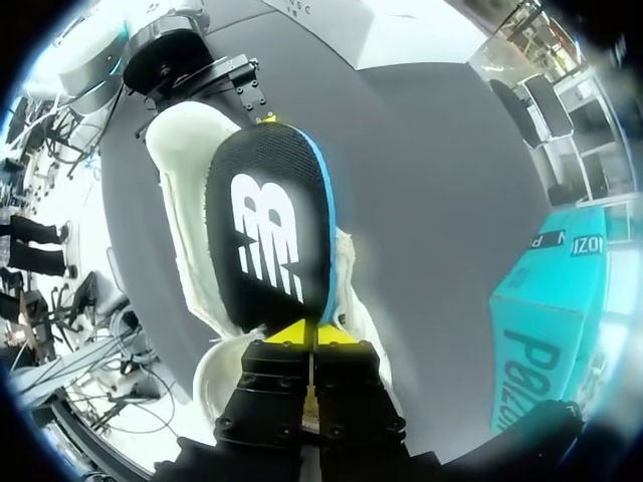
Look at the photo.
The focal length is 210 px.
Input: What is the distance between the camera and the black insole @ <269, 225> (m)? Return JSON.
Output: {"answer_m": 0.110}
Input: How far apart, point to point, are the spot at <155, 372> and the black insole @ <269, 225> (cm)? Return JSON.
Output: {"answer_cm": 95.9}
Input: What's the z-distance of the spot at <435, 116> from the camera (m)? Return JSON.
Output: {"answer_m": 0.209}
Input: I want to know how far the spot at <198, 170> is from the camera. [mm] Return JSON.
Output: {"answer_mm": 116}
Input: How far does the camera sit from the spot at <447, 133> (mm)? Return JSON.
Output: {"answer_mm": 209}
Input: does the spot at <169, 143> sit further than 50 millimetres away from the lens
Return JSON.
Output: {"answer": true}
